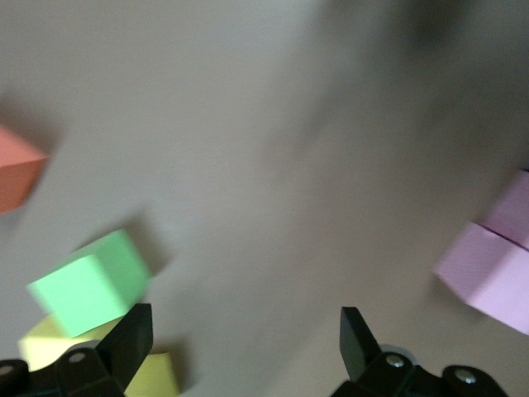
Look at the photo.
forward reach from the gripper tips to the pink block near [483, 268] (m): 0.095
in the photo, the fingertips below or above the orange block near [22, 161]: below
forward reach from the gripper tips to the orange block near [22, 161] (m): 0.122
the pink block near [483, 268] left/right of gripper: right
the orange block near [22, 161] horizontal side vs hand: left
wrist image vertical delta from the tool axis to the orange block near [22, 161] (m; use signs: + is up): 0.087
